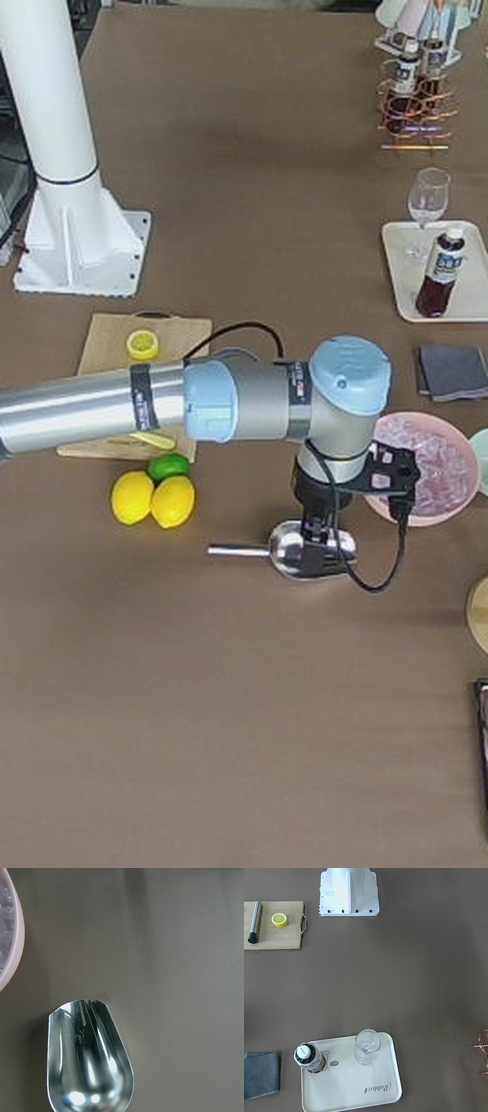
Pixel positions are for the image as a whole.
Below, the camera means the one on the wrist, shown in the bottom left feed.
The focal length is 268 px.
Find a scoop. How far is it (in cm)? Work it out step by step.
Location: (89, 1071)
Endpoints: (46, 1072), (132, 1072)
Apparent span = 132 − 46 = 86 px
Real span ≈ 9.8 cm
Distance = focal length × real span / apparent span = 268 × 9.8 / 86 = 30.5 cm
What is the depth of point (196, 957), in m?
0.351
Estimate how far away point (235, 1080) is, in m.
0.362
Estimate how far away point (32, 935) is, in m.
0.330
